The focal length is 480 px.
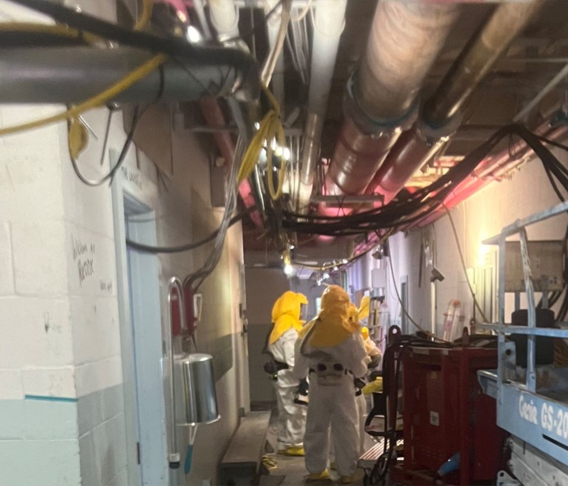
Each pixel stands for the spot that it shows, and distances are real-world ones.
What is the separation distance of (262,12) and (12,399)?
1.81m

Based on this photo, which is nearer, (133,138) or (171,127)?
(133,138)

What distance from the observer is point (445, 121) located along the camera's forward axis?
2.44m

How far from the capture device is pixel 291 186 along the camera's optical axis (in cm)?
416

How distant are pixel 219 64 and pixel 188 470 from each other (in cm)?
221

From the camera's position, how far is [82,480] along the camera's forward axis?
1290 mm

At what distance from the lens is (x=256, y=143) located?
152cm

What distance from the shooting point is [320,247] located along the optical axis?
9062 mm

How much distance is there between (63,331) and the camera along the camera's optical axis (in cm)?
126

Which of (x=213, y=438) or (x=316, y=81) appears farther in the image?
(x=213, y=438)

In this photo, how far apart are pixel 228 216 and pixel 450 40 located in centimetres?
144

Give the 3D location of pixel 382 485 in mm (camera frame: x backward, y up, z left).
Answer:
(-4402, -2224, -900)

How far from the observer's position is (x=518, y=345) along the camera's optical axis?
2510 millimetres

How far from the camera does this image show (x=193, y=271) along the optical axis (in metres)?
3.22

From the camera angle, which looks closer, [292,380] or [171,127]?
[171,127]

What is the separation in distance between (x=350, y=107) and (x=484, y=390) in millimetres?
1751

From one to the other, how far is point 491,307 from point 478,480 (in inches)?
61.0

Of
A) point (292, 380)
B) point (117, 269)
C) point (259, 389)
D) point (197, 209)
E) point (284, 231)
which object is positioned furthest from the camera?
point (259, 389)

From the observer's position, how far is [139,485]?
214 centimetres

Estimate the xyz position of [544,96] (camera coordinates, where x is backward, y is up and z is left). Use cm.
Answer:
(-286, 87, -155)

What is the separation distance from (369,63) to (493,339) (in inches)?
104

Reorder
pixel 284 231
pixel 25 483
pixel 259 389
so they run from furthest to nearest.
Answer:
pixel 259 389 → pixel 284 231 → pixel 25 483

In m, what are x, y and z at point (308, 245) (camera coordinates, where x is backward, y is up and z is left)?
(-9.05, -0.06, -0.47)
